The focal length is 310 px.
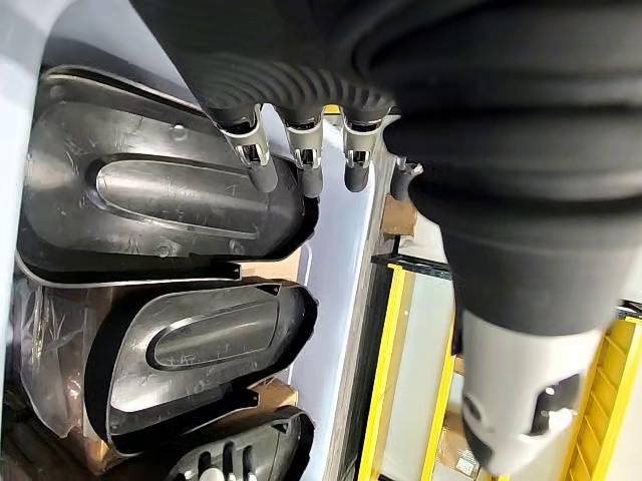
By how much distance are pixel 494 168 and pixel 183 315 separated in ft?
1.021

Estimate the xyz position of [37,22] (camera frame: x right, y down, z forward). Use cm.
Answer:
(-11.0, -8.9, 11.5)

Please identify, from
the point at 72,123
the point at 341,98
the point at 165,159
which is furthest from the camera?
the point at 165,159

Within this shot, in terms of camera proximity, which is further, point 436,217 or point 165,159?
point 165,159

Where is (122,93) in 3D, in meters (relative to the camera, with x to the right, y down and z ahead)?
(-0.152, -0.123, 0.234)

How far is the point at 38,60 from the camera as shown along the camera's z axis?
11.8 cm

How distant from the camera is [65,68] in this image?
198 millimetres

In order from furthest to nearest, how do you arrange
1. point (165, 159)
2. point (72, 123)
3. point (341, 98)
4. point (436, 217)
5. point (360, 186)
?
point (165, 159) → point (72, 123) → point (360, 186) → point (341, 98) → point (436, 217)

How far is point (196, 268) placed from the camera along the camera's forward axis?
31.6cm

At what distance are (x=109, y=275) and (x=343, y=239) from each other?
290mm

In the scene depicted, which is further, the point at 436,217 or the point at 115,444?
the point at 115,444

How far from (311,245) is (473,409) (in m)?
0.414

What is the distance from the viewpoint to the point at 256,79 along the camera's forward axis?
80 mm

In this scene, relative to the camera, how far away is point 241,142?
0.434 feet

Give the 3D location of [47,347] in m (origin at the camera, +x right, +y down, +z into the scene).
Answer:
(-0.259, 0.082, 0.289)

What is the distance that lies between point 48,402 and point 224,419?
6.30 inches

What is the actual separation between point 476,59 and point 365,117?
0.292 feet

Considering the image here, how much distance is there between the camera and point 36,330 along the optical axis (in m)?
0.293

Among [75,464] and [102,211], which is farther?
[75,464]

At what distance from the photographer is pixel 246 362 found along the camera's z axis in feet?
1.270

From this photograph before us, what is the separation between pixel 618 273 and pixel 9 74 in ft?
0.606

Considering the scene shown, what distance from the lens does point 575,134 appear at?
0.134ft

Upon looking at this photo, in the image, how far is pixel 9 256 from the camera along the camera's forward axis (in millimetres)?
124
